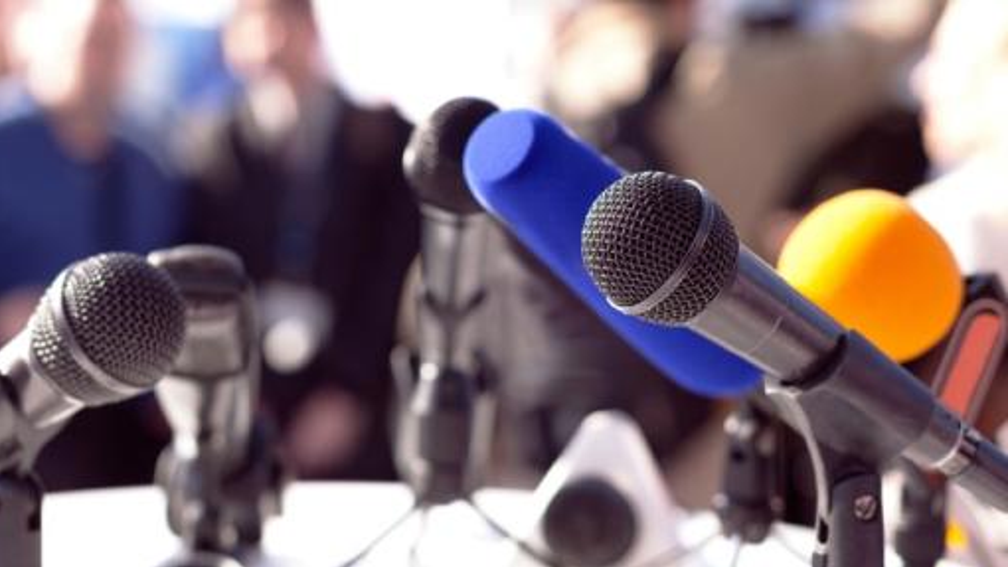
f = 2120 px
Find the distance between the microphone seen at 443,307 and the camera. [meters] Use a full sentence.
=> Looking through the camera, the microphone seen at 443,307 is about 1.106 m away.
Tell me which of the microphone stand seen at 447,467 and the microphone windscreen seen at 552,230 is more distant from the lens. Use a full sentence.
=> Between the microphone windscreen seen at 552,230 and the microphone stand seen at 447,467, the one that lies farther from the camera is the microphone stand.
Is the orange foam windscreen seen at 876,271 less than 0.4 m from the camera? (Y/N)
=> N
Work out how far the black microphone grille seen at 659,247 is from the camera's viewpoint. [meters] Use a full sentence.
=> The black microphone grille seen at 659,247 is at a depth of 0.804 m.
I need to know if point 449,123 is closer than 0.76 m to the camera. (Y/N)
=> N
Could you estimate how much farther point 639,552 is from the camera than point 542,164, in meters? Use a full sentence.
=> With point 542,164 set to zero depth, point 639,552 sits at 0.183 m.
